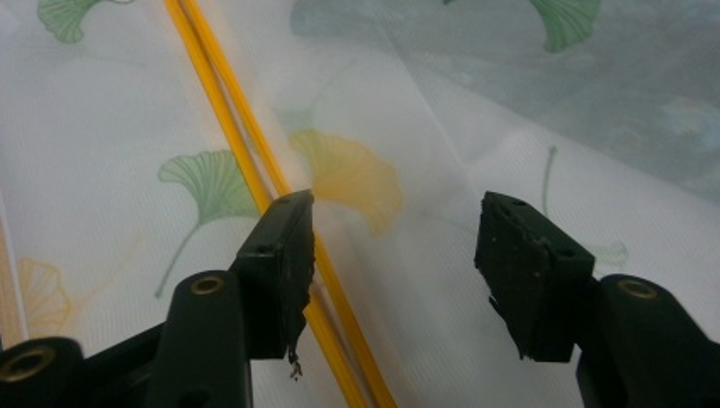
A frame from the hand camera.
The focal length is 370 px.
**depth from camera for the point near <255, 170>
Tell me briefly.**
Approximately 6.0 inches.

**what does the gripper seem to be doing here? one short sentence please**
it seems to be hovering open over a leaf-patterned cloth or sheet, but the exact task isn't clear.

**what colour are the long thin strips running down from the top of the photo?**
yellow-orange

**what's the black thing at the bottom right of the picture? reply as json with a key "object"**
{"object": "gripper finger"}

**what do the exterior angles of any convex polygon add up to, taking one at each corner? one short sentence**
they always add up to 360 degrees.

